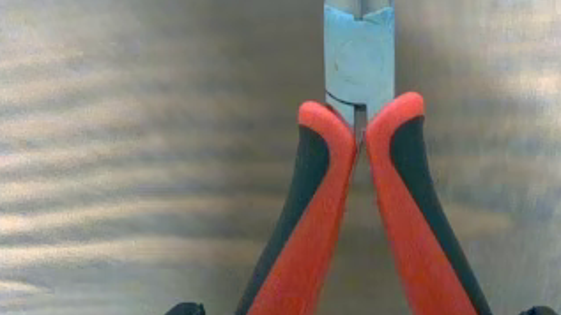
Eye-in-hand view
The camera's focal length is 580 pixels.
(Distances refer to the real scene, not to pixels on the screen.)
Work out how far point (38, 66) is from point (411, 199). 14.8 cm
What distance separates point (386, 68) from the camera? 10.3 cm
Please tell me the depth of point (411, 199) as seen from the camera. 9.1 cm
